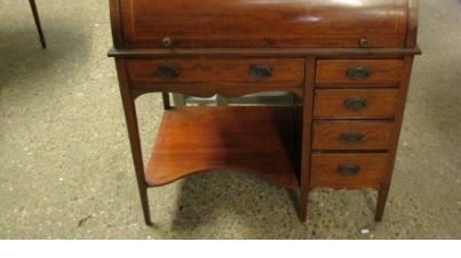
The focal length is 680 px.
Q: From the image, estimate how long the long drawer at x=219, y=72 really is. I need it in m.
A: 0.549 m end to end.
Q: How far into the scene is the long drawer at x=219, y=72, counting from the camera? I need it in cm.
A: Looks like 213.0 cm.
